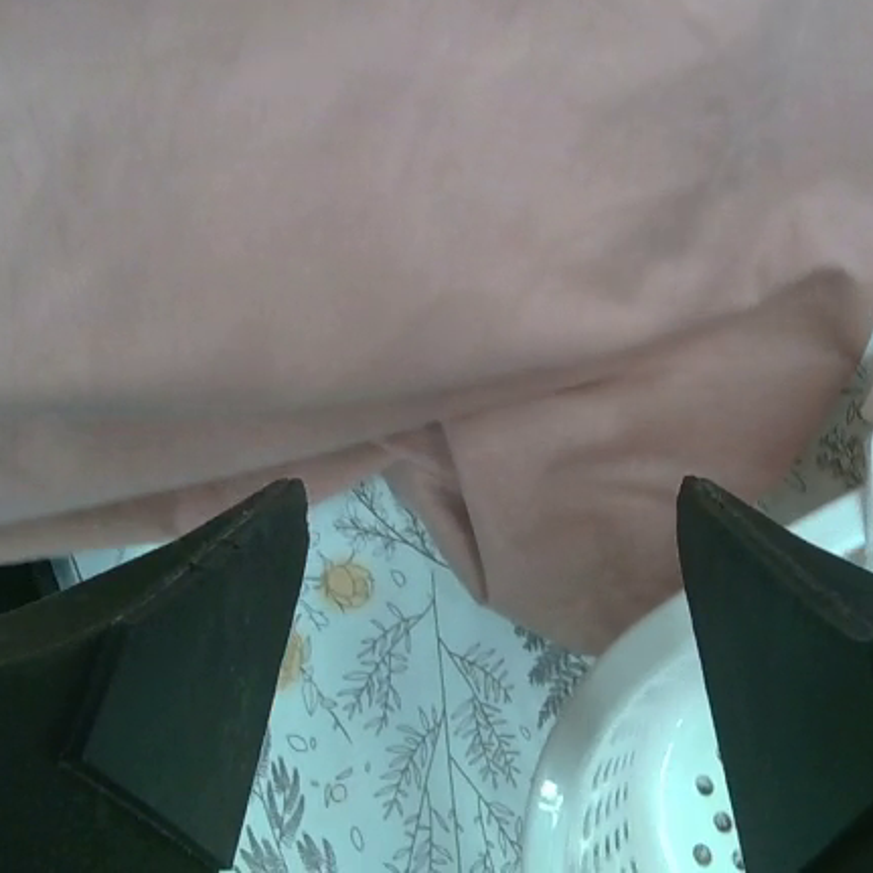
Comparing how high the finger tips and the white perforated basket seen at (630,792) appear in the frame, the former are higher.
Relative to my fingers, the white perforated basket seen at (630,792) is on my right.
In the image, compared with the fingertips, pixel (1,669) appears lower.
